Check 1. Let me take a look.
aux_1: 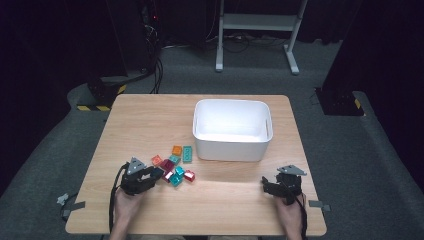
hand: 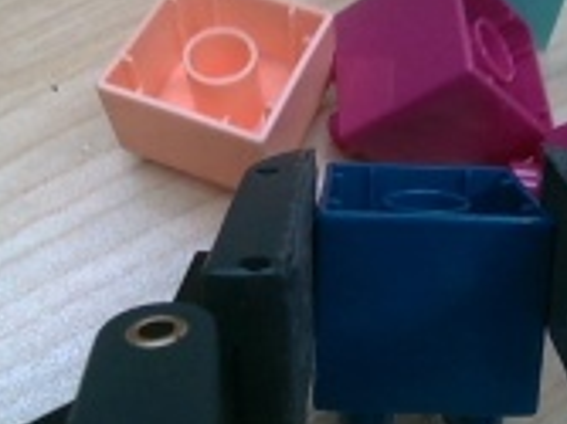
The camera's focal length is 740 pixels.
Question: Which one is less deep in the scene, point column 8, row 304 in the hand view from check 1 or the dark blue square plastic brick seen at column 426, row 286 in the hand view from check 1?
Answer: Looks like the dark blue square plastic brick seen at column 426, row 286 in the hand view from check 1.

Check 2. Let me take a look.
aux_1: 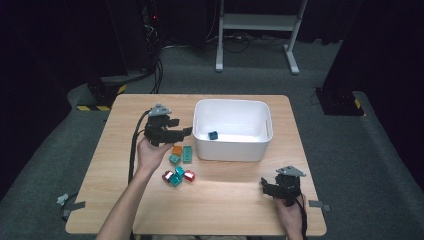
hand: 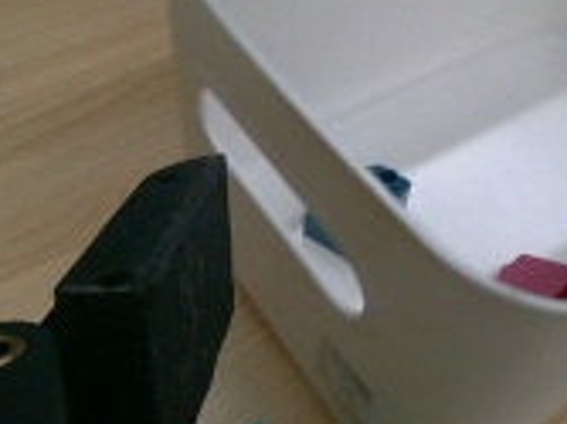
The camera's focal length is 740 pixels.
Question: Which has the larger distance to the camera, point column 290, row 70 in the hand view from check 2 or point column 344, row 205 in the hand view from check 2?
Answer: Point column 290, row 70 in the hand view from check 2 is the more distant one.

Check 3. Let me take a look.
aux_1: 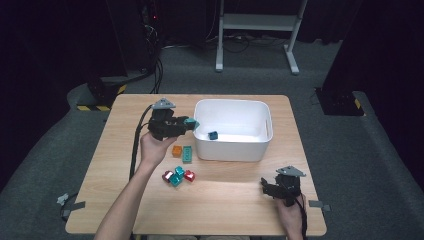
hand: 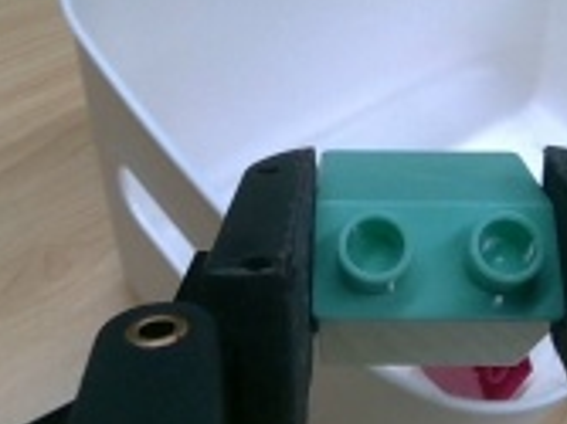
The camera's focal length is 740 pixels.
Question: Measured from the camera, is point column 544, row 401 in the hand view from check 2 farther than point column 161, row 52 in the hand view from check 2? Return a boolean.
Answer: False

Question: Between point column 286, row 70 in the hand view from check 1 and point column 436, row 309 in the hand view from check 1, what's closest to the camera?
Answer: It's point column 436, row 309 in the hand view from check 1.

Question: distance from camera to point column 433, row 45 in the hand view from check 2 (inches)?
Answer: That's 14.3 inches.

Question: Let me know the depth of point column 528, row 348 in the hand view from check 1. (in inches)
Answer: About 3.5 inches from the camera.

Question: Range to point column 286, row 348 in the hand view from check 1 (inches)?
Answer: The depth is 2.9 inches.

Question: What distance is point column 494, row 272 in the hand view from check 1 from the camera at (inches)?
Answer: I'd estimate 3.4 inches.

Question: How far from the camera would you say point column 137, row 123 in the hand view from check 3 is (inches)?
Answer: Point column 137, row 123 in the hand view from check 3 sits about 7.1 inches away.

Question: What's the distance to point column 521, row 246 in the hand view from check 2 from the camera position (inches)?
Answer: It's 12.7 inches away.

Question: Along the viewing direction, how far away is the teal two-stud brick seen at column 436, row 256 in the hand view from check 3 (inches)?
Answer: Its depth is about 3.6 inches.

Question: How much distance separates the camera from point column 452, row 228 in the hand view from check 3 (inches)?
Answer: Somewhere near 3.6 inches.

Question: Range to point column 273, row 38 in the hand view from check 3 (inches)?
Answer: 11.7 inches from the camera.

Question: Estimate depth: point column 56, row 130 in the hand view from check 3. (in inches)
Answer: About 14.2 inches.

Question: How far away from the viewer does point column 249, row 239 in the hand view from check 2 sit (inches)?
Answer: Its depth is about 9.9 inches.

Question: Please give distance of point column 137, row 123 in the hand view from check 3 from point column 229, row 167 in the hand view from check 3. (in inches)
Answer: I get 6.1 inches.

